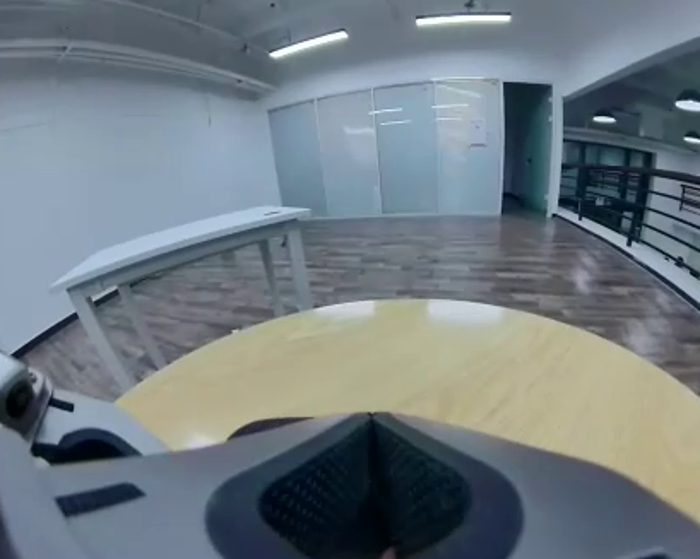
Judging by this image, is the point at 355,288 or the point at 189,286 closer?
the point at 355,288

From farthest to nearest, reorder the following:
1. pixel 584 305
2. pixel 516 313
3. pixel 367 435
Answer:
pixel 584 305 → pixel 516 313 → pixel 367 435

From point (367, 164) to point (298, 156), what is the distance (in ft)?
4.621

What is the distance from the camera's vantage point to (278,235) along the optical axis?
0.929 meters

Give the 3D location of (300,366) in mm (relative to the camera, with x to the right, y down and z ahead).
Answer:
(-50, 86, 246)

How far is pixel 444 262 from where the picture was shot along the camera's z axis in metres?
2.416

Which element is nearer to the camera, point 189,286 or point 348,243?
point 189,286

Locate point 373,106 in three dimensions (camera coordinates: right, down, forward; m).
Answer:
(0.388, -3.074, 4.087)

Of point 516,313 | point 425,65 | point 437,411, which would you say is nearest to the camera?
point 437,411

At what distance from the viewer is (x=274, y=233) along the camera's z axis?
3.022ft

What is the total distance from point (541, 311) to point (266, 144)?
5.429 metres

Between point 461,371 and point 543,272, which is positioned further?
point 543,272

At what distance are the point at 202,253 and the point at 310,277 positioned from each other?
1.680 metres

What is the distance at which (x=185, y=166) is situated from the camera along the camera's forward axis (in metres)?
3.442

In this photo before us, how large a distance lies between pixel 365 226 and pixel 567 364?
4226mm

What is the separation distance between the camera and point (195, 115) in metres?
3.453

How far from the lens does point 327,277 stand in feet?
7.927

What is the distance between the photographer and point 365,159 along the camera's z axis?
4.494 m

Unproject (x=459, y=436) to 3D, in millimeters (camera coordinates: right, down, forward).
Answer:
(37, 54, 75)

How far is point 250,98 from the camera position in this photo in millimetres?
4390

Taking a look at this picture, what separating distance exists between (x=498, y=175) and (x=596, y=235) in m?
1.924

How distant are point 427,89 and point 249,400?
504.4 centimetres

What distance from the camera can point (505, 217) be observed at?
12.760 ft
